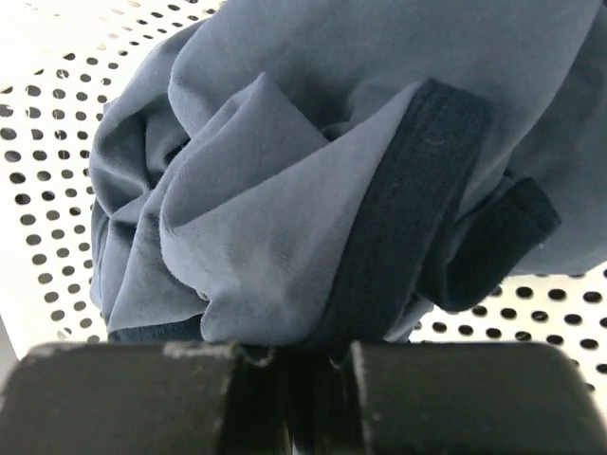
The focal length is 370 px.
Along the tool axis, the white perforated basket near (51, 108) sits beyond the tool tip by 10.2 centimetres.
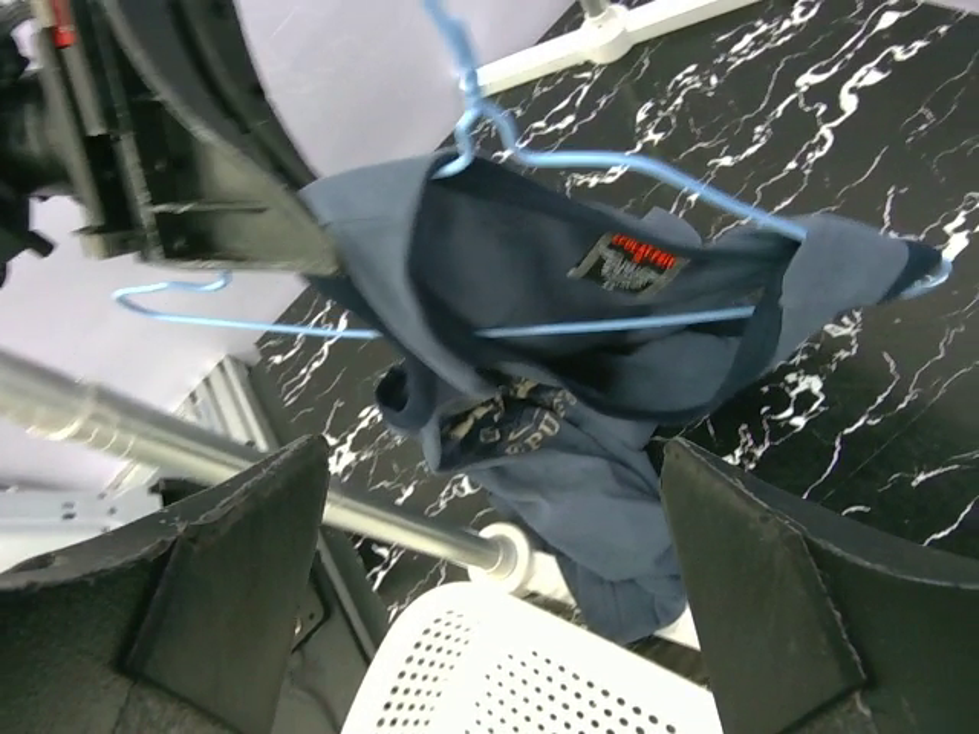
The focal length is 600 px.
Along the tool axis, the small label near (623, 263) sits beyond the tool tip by 12.7 centimetres.
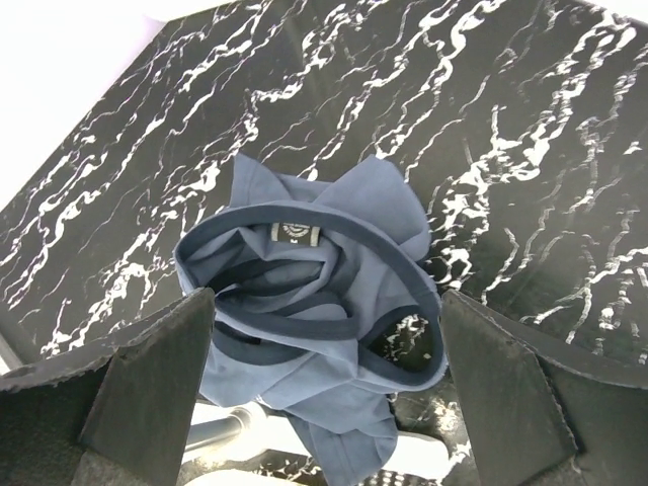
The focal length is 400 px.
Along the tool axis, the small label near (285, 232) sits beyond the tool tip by 14.5 centimetres.
